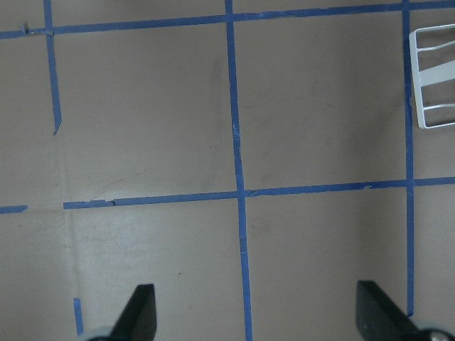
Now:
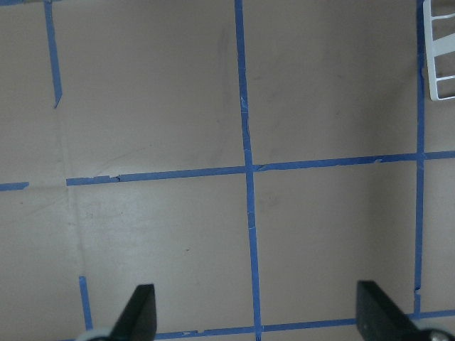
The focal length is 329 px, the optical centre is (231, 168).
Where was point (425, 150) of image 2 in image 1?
[414, 177]
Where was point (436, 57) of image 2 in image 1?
[422, 87]
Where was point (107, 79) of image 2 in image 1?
[105, 107]
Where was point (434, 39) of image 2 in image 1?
[421, 70]
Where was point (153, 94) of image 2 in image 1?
[148, 122]
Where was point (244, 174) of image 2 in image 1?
[236, 199]
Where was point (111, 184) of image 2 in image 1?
[106, 208]
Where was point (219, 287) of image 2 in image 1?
[211, 311]
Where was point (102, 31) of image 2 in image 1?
[101, 62]
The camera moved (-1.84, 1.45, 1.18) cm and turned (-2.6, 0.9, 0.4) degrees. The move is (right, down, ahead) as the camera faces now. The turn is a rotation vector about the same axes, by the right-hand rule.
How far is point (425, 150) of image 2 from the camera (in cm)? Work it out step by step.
Match in image 1: (414, 177)
Lens distortion: small
Corrected for the turn = (414, 177) rotated by (2.6, -0.9, -0.4) degrees = (407, 161)
Shift in x = 407 - 425 = -18 px
Pixels from centre = 407 - 231 = 176 px
Depth = (focal length × move right - pixels from centre × move ahead) / shift = (329 × (-1.84) - 176 × 1.18) / (-18) = (-605.36 - 207.68) / (-18) = -813.04 / (-18) = 45.2 cm
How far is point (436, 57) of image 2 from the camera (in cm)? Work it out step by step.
Match in image 1: (422, 87)
Lens distortion: small
Corrected for the turn = (422, 87) rotated by (2.6, -0.9, -0.4) degrees = (417, 70)
Shift in x = 417 - 436 = -19 px
Pixels from centre = 417 - 231 = 186 px
Depth = (focal length × move right - pixels from centre × move ahead) / shift = (329 × (-1.84) - 186 × 1.18) / (-19) = (-605.36 - 219.48) / (-19) = -824.84 / (-19) = 43.4 cm
